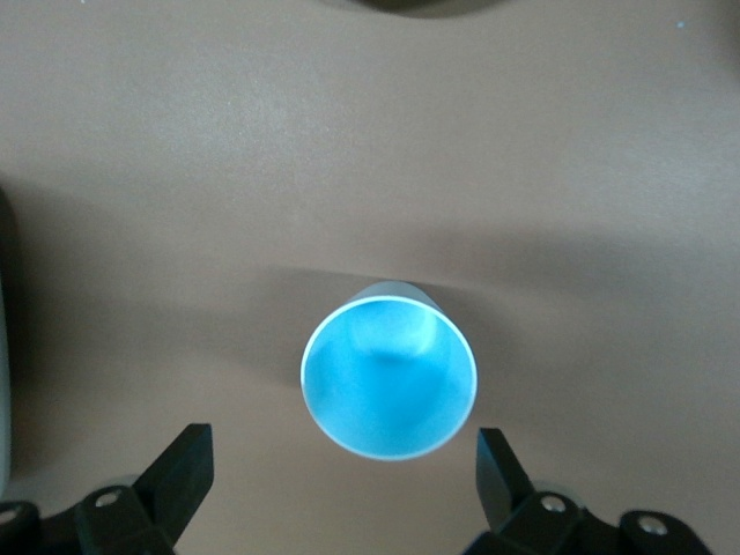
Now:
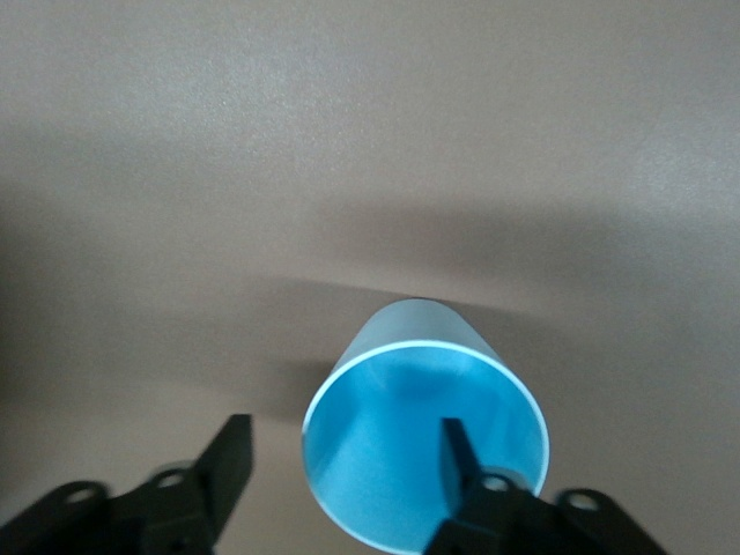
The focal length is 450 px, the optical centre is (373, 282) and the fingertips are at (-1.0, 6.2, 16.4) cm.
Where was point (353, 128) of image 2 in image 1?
[338, 150]
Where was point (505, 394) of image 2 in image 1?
[455, 349]
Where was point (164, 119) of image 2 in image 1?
[194, 147]
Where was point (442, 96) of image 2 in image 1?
[405, 125]
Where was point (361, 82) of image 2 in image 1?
[344, 116]
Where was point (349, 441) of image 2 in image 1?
[338, 381]
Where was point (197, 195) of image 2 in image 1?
[219, 205]
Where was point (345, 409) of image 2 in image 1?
[334, 357]
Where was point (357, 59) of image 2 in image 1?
[341, 99]
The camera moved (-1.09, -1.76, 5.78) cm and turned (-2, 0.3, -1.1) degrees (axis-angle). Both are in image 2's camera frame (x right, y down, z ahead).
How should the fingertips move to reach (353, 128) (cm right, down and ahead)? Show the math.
In image 1: (338, 150)
Lens distortion: small
Corrected for the turn = (338, 150) rotated by (2, -0.3, 1.1) degrees = (338, 132)
Disparity in x = 338 − 353 = -15 px
Pixels from centre = 338 − 373 = -35 px
Depth = (focal length × move right − pixels from centre × move ahead) ÷ disparity = (450 × (-1.09) − (-35) × 5.78) ÷ (-15) = (-490.5 − (-202.3)) ÷ (-15) = -288.2 ÷ (-15) = 19.2 cm
Right of the camera = (x − centre x) × depth ÷ focal length = (353 − 373) × 19.2 ÷ 450 = -0.9 cm
Down from the camera = (y − centre y) × depth ÷ focal length = (128 − 282) × 19.2 ÷ 450 = -6.6 cm
Offset = (right, down, depth) − fingertips = (-0.9, -6.6, 19.2) − (-1.0, 6.2, 16.4) = (0.1, -12.8, 2.8) cm
Between the fingers? no
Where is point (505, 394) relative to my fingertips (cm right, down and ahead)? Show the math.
In image 1: (455, 349)
Lens distortion: small
Corrected for the turn = (455, 349) rotated by (2, -0.3, 1.1) degrees = (451, 334)
Disparity in y = 334 − 394 = -60 px
Pixels from centre = 334 − 282 = 52 px
Depth = (focal length × move down − pixels from centre × move ahead) ÷ disparity = (450 × (-1.76) − 52 × 5.78) ÷ (-60) = (-792 − 300.56) ÷ (-60) = -1092.56 ÷ (-60) = 18.2 cm
Right of the camera = (x − centre x) × depth ÷ focal length = (505 − 373) × 18.2 ÷ 450 = 5.3 cm
Down from the camera = (y − centre y) × depth ÷ focal length = (394 − 282) × 18.2 ÷ 450 = 4.5 cm
Offset = (right, down, depth) − fingertips = (5.3, 4.5, 18.2) − (-1.0, 6.2, 16.4) = (6.3, -1.7, 1.8) cm
Between the fingers? no
